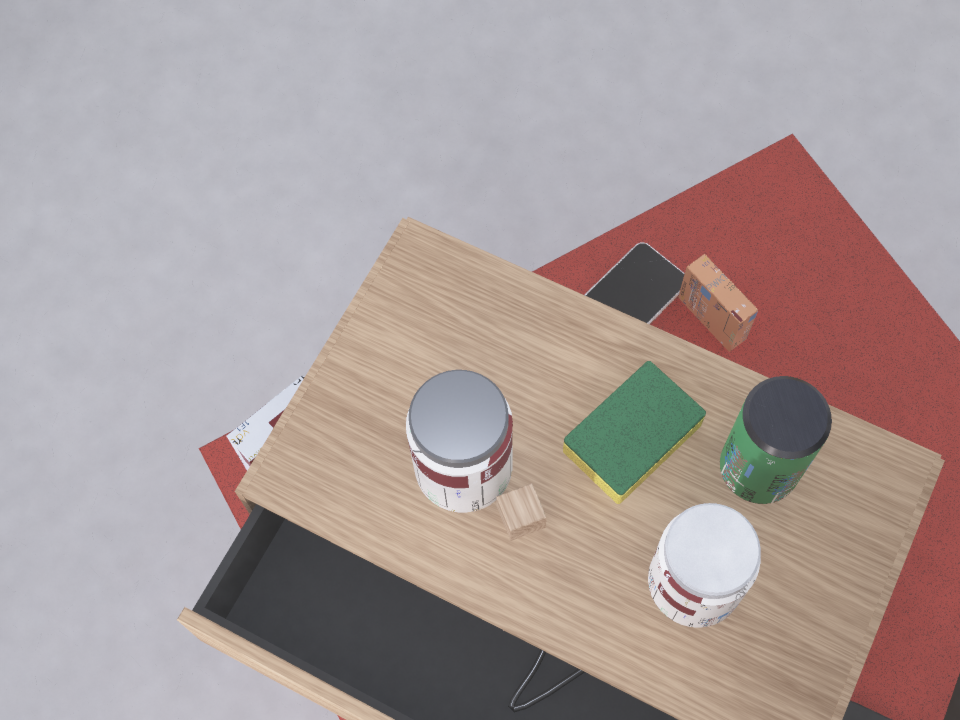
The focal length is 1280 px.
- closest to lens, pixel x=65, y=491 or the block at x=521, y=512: block at x=521, y=512
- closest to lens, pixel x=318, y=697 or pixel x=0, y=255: pixel x=318, y=697
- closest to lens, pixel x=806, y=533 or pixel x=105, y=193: pixel x=806, y=533
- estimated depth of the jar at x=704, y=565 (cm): 92.6
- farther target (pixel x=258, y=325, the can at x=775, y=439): pixel x=258, y=325
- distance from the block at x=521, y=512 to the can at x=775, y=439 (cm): 21.0
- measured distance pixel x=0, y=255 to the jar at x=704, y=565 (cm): 164.5
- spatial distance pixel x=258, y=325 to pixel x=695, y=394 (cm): 118.8
